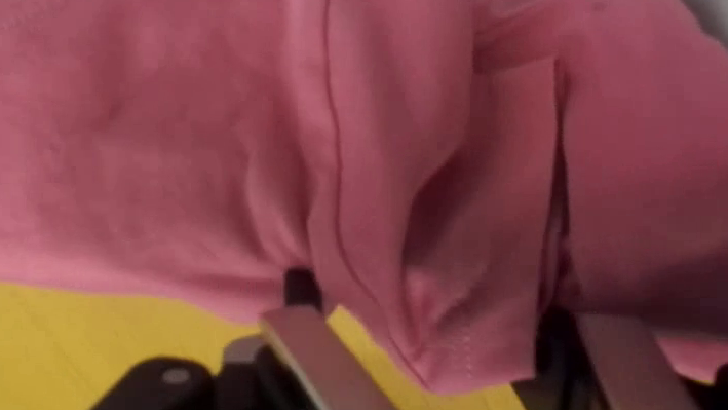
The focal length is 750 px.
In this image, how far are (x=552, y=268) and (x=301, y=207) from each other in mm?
48

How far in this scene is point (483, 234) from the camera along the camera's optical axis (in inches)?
5.63

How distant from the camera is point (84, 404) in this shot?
45.7cm

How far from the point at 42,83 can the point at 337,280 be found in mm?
77

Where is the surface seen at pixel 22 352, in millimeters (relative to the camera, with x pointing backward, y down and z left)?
(-442, 91, 210)

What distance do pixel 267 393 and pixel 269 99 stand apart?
0.06m

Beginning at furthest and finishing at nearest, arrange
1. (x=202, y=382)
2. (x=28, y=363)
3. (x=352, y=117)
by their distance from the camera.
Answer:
1. (x=28, y=363)
2. (x=352, y=117)
3. (x=202, y=382)

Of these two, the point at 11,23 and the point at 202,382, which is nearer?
the point at 202,382

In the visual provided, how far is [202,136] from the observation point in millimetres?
152

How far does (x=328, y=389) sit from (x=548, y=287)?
0.181ft

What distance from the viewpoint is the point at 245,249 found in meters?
0.15

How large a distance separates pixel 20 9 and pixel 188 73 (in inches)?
1.68

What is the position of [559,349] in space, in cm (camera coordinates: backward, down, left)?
(-14.3, 2.7, -3.5)

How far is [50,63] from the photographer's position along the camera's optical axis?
0.516 feet

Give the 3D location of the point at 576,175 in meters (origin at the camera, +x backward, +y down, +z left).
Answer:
(-0.145, -0.005, -0.039)

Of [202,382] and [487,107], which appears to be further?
[487,107]

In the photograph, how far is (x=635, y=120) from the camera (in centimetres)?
14.6

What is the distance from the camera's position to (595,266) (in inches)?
5.46

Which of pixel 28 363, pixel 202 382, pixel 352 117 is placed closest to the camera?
pixel 202 382

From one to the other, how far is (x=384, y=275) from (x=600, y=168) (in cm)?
4.5

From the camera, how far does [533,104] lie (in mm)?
151

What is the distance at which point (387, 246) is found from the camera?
137 mm

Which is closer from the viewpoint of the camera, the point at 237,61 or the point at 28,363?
the point at 237,61
